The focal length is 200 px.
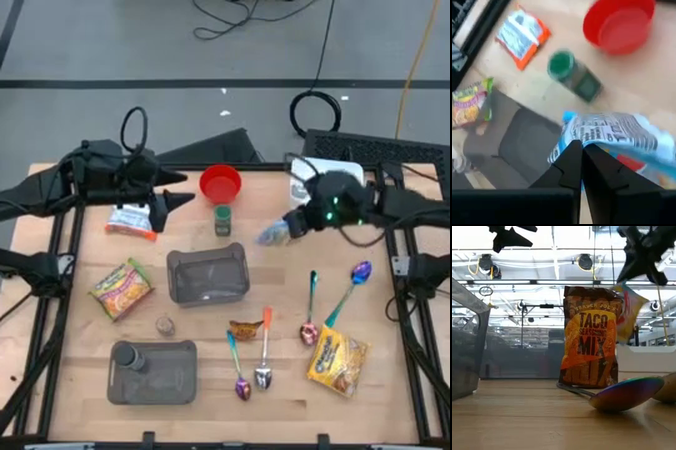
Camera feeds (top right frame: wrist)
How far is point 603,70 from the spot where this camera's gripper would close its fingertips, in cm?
28.4

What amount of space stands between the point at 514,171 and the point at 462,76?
363mm

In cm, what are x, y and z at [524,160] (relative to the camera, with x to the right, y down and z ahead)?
(-7.8, 9.8, 40.1)

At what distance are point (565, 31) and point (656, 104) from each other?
255 mm

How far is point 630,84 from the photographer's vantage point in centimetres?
33.5

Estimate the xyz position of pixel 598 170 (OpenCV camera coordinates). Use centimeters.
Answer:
(1.2, 2.1, 7.2)

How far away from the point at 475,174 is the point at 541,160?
0.629ft

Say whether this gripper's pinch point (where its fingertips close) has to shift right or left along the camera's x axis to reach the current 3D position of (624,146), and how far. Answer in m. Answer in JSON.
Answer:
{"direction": "right", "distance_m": 0.023}

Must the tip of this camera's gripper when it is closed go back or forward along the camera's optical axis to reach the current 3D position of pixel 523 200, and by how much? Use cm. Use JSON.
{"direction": "back", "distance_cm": 7.5}

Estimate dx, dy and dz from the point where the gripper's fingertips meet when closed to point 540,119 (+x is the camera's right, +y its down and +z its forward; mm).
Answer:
(-57, -3, 301)

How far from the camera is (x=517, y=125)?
0.439m

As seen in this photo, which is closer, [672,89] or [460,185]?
[672,89]

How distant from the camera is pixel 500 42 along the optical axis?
1.663 ft

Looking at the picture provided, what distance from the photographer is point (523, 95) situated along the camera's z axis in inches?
17.97

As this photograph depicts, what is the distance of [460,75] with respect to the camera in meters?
0.597

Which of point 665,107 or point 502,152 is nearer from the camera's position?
point 665,107

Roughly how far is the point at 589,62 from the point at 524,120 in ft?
0.590

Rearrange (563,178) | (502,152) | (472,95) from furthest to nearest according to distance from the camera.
1. (472,95)
2. (502,152)
3. (563,178)

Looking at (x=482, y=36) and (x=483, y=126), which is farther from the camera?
(x=482, y=36)

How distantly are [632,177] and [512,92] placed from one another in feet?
1.458

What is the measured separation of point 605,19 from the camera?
1.265 feet

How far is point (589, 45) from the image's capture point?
400mm

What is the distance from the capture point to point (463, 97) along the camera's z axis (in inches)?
19.89

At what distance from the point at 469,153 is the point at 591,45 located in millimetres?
318

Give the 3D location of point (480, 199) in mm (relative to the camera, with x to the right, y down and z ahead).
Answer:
(-15, 15, 34)

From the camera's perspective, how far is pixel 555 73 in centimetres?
28.3

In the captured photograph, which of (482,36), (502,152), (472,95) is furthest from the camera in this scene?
(482,36)
